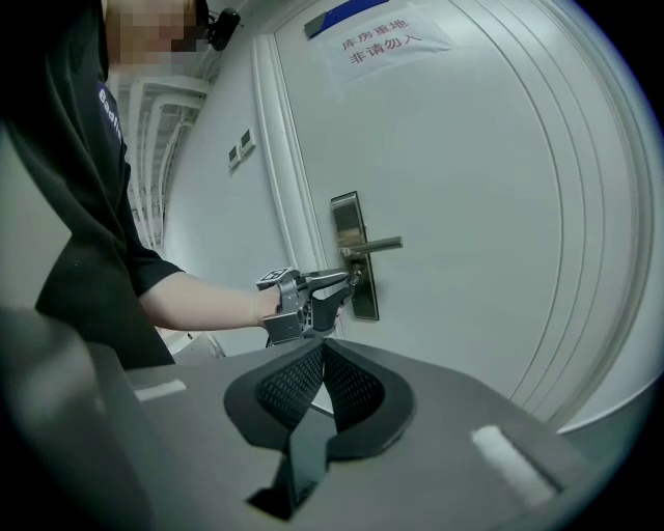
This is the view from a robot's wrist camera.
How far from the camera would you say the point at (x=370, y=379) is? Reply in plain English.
The range from the camera to the point at (x=370, y=379) is 63 mm.
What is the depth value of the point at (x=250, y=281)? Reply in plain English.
The distance between the camera and the point at (x=250, y=281) comes out to 694 mm.
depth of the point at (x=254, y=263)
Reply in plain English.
From the look of it, the point at (x=254, y=263) is 634 mm from the camera.
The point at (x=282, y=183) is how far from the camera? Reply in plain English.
The distance from the camera to the point at (x=282, y=183) is 417 mm.
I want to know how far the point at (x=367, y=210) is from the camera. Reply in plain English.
The depth of the point at (x=367, y=210) is 344 mm.
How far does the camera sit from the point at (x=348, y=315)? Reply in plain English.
The camera sees the point at (x=348, y=315) at a depth of 456 mm.
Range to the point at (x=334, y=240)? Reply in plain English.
The image puts the point at (x=334, y=240) at a depth of 408 mm.
